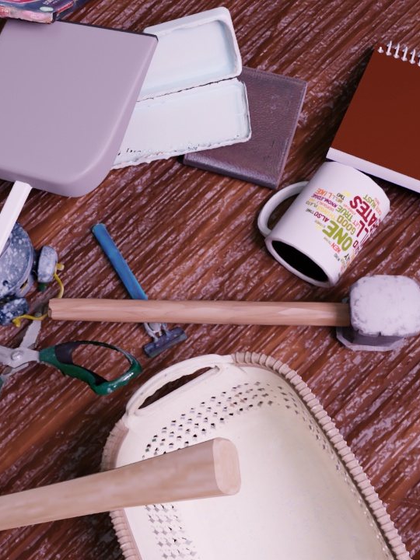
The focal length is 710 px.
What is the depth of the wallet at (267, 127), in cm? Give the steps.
Opposite edges: (258, 69), (229, 177)
Actual span: about 11.1 cm
Span in pixels = sqrt((258 - 229)^2 + (177 - 69)^2) = 112 px
Depth = focal length * actual span / span in pixels = 710 * 11.1 / 112 = 70.4 cm
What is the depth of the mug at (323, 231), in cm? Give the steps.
Opposite edges: (359, 170), (285, 268)
Actual span: about 11.4 cm
Span in pixels = sqrt((359 - 285)^2 + (268 - 170)^2) = 123 px
Depth = focal length * actual span / span in pixels = 710 * 11.4 / 123 = 65.8 cm
